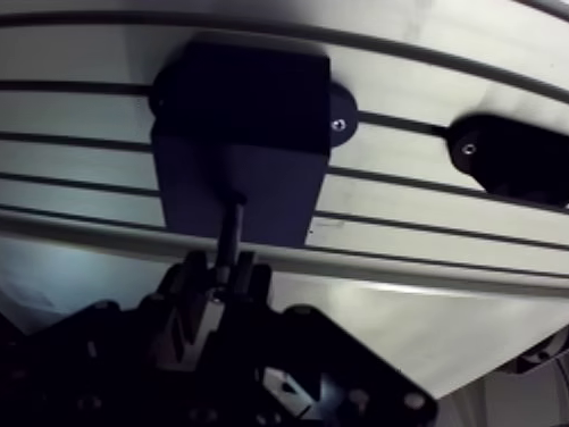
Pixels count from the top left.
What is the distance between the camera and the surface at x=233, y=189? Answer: Around 195 mm.
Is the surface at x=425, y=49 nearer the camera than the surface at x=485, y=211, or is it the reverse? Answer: The surface at x=425, y=49.
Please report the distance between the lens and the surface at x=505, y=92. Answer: Around 215 mm.
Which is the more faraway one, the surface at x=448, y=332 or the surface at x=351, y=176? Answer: The surface at x=448, y=332.
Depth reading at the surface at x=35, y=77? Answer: Around 229 mm.
